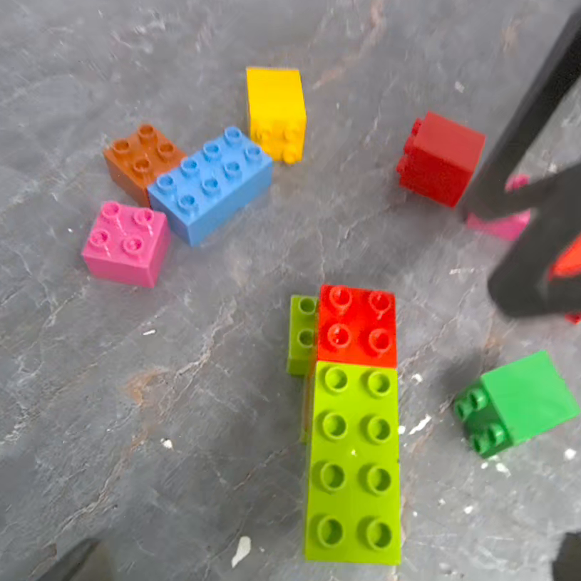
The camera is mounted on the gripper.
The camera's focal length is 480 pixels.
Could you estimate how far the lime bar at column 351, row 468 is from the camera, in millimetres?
167 mm

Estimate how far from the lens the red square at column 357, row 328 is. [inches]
7.6 in

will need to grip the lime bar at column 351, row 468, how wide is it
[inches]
1.2 in

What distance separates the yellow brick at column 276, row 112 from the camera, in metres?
0.273 m

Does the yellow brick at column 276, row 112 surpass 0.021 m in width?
Yes

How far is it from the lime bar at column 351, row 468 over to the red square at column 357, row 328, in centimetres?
5.1 cm

